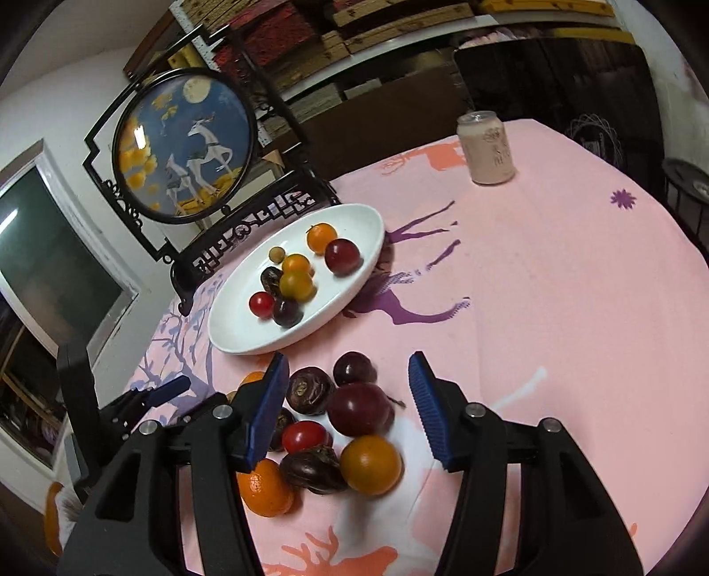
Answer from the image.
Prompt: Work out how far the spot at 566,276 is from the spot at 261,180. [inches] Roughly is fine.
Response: ~51 in.

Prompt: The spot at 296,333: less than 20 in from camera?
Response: Yes.

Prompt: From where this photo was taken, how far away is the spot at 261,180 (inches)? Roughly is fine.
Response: ~47 in.

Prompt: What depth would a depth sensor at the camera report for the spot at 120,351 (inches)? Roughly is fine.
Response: ~37 in.

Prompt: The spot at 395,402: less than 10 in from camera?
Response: Yes.

